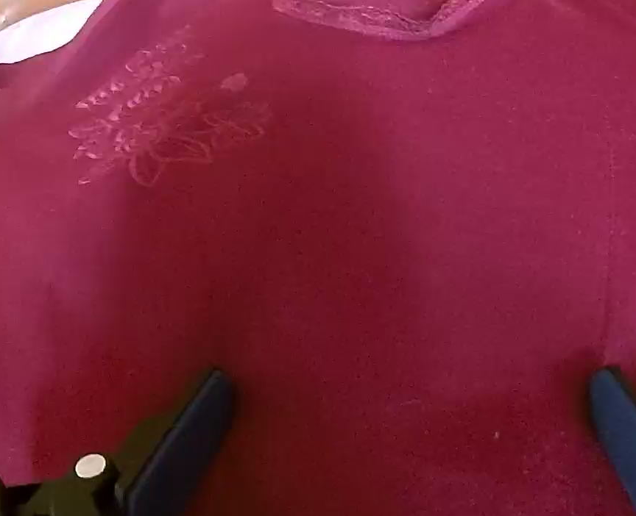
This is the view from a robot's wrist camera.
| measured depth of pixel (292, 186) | 15 cm |
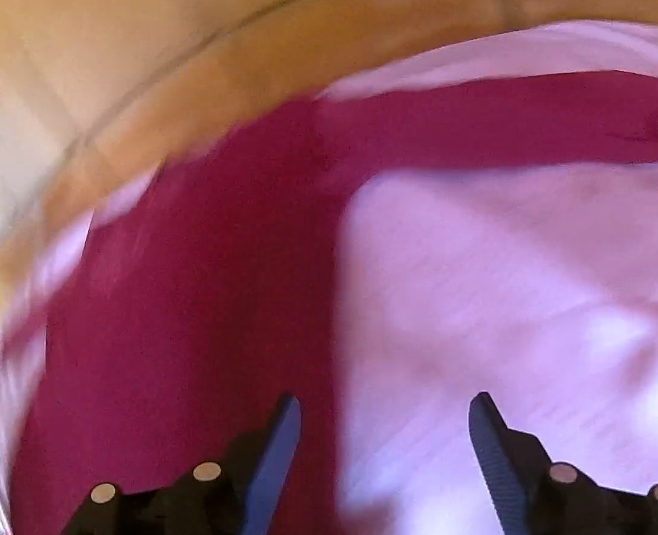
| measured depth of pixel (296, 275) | 24 cm |
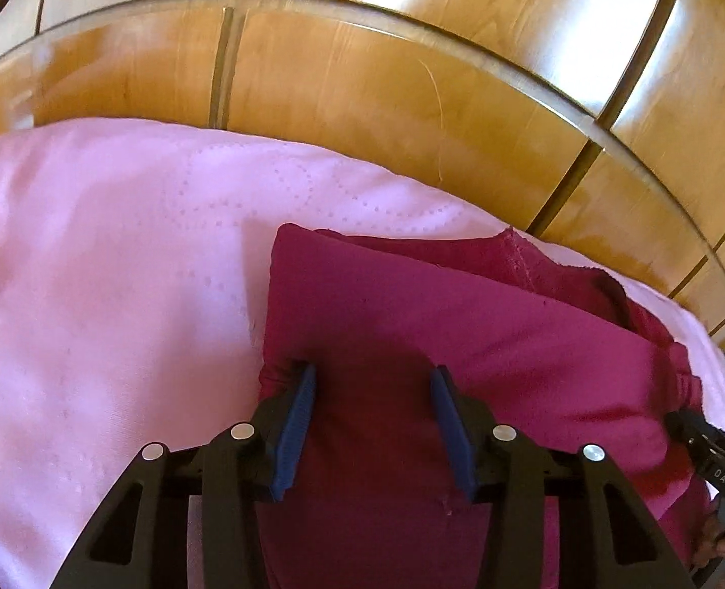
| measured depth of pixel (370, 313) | 13 cm |
